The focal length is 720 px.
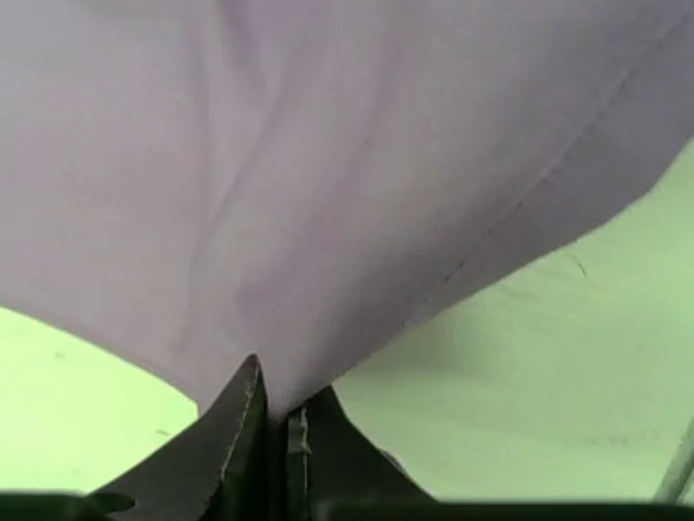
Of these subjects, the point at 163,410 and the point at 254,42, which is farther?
the point at 163,410

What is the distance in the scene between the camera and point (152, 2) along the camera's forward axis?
8.57 inches

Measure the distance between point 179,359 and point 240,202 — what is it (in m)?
0.07

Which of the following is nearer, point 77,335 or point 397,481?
point 397,481

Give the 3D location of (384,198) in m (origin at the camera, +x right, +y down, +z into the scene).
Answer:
(0.011, -0.018, 0.215)

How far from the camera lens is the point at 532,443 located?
0.808ft

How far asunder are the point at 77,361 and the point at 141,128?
0.331ft

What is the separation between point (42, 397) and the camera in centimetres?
28.6

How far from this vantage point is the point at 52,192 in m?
0.25

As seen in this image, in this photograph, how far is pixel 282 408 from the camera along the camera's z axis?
0.366 feet

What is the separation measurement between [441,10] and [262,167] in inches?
2.81

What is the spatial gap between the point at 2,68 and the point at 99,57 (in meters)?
0.04

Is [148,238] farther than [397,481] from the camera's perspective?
Yes

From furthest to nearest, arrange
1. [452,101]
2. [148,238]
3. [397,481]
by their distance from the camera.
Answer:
[148,238]
[452,101]
[397,481]

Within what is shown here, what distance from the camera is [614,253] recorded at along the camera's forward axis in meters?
0.22

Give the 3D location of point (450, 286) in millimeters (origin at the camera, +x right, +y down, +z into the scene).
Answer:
(33, 8, 229)

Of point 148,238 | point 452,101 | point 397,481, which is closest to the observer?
point 397,481

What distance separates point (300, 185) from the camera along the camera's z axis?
22.5 centimetres

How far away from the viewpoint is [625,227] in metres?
0.21

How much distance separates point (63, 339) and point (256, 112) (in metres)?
0.12

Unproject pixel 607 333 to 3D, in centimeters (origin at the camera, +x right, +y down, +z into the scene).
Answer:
(8.2, 2.3, 22.7)

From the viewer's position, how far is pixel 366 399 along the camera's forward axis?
0.25m

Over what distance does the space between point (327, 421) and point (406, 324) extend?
0.13m
